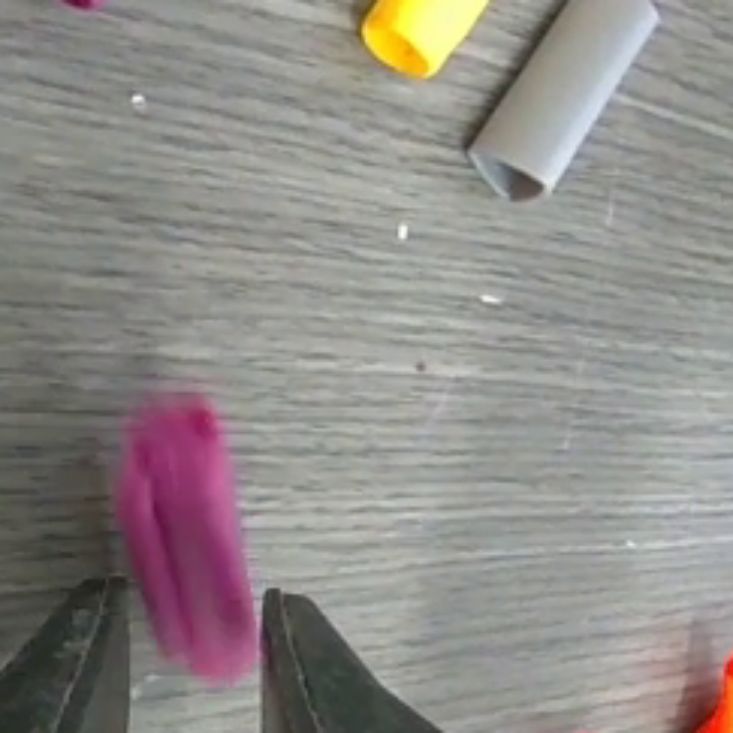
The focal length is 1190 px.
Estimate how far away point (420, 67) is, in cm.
14.8
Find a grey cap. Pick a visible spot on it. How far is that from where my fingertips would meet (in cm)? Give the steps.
Where the fingertips would meet: pixel (187, 609), depth ≈ 14.9 cm
Grey cap: pixel (523, 152), depth ≈ 15.8 cm
Ahead = object depth − fingertip depth = 15.8 − 14.9 = 0.9 cm
Right of the fingertips ≈ 4.5 cm
Down from the fingertips ≈ -6.0 cm
Distance = √(ahead² + right² + down²) = √(0.9² + 4.5² + (-6.0)²) = 7.6 cm
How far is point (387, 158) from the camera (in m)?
0.158
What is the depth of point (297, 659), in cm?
11.5
